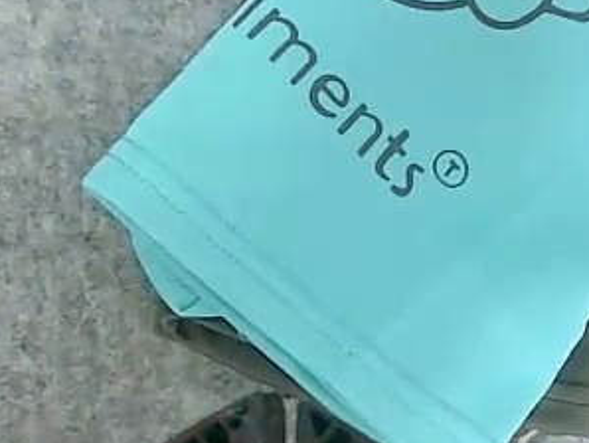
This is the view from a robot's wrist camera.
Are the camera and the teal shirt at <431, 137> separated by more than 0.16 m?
yes
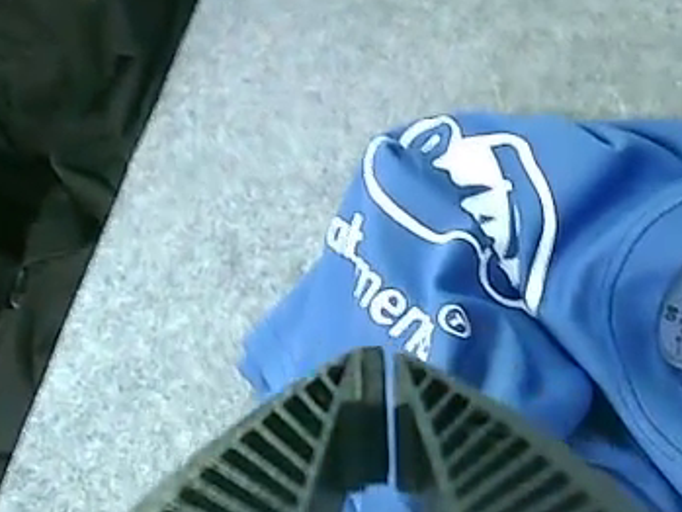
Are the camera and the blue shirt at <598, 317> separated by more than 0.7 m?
no
